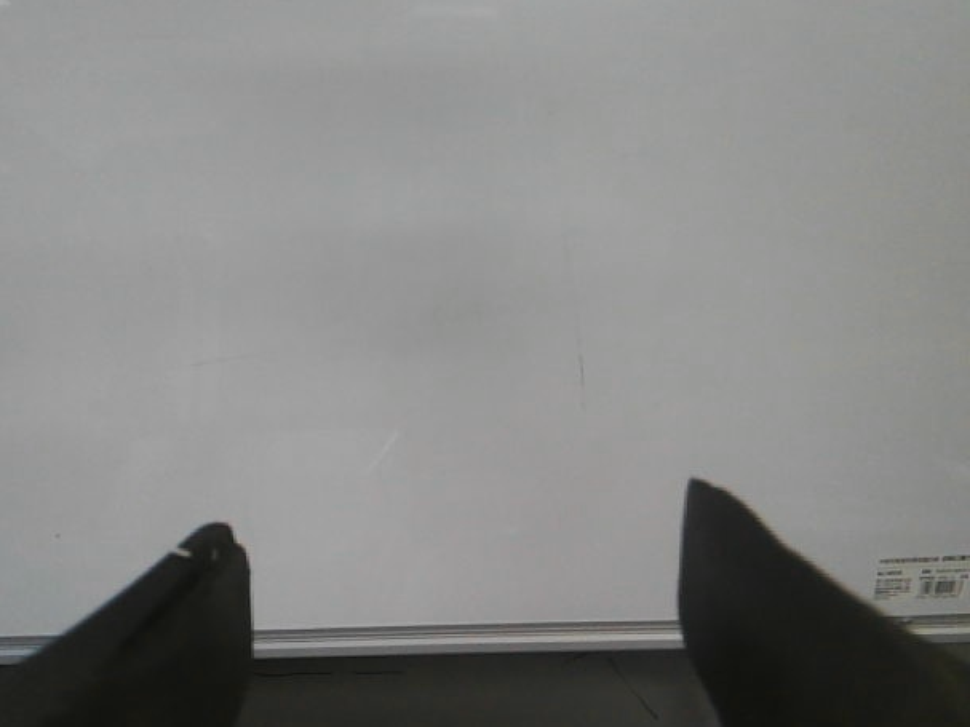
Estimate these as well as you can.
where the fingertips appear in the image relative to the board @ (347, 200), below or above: below
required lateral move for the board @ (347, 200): left
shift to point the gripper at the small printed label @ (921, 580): 0.235 metres to the right, then 0.179 metres down
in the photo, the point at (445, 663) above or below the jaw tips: below
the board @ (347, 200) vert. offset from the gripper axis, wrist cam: 0.016 metres up
